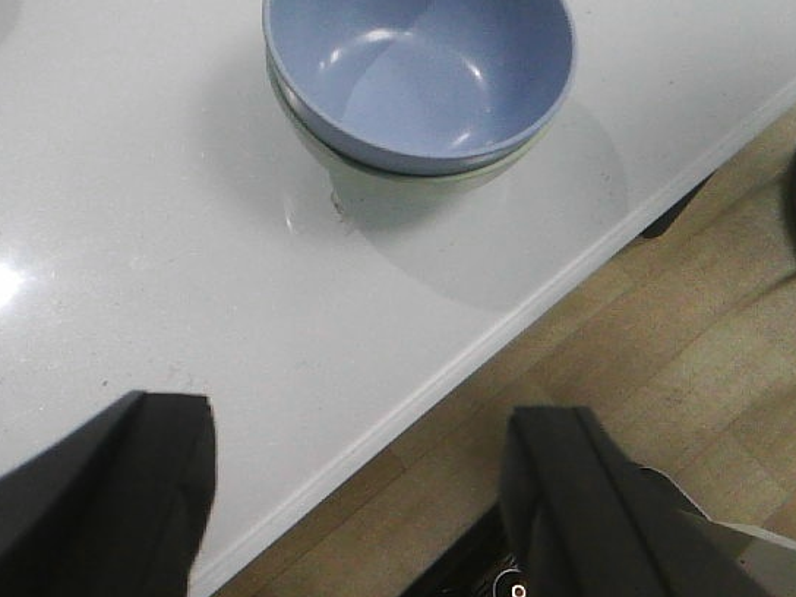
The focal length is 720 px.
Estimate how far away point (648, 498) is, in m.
0.089
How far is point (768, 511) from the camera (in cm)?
108.4
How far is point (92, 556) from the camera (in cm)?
8.1
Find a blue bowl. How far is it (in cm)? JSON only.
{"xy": [419, 68], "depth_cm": 36.3}
